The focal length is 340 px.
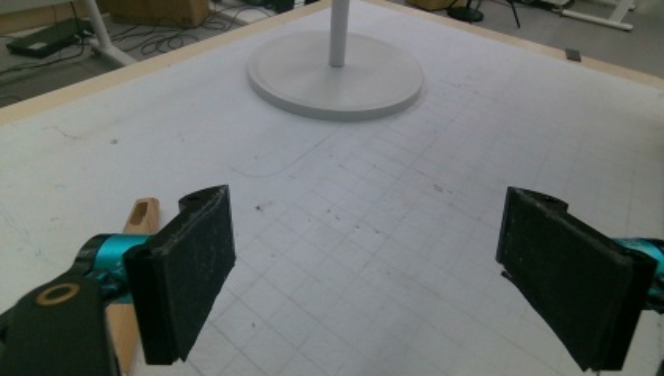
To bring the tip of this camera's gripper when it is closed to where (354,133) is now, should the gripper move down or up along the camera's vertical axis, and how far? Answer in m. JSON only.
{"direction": "up", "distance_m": 0.060}

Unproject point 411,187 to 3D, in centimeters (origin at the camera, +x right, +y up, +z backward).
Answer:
(6.5, 0.1, -28.2)

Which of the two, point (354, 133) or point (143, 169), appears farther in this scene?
point (354, 133)

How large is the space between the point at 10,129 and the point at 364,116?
0.323 m

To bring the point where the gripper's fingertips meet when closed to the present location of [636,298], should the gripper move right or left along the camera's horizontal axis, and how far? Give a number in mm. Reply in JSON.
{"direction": "right", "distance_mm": 44}

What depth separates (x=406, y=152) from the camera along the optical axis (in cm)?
31.4

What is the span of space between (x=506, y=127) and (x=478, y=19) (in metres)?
2.574

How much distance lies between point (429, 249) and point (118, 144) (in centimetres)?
27.5

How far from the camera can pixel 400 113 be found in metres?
0.361

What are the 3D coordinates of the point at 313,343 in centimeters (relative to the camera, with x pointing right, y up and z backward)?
(-1.0, -8.6, -18.8)

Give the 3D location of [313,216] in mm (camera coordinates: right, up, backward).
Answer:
(-14, -22, -252)

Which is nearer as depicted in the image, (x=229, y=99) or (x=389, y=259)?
(x=389, y=259)

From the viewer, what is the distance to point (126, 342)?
0.553 ft

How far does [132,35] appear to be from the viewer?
74.40 inches

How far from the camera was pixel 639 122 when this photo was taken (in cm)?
38.2

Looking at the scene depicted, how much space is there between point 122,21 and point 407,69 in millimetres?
2257

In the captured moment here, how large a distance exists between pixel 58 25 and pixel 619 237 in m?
2.435

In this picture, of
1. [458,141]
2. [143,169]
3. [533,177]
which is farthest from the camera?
[458,141]

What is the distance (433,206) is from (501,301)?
8.4 centimetres

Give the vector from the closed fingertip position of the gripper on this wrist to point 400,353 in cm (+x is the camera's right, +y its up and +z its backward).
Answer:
(2.8, -8.4, -7.4)

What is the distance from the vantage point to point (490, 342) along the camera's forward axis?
195 millimetres

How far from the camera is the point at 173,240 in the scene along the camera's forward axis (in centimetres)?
6.7

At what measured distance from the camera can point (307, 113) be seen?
34.1cm

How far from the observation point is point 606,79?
46.1cm

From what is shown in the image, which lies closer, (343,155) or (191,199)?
(191,199)

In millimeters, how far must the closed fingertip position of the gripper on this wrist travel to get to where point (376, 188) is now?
167

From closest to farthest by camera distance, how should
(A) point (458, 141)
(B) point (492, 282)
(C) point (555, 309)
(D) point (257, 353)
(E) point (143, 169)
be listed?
(C) point (555, 309) → (D) point (257, 353) → (B) point (492, 282) → (E) point (143, 169) → (A) point (458, 141)
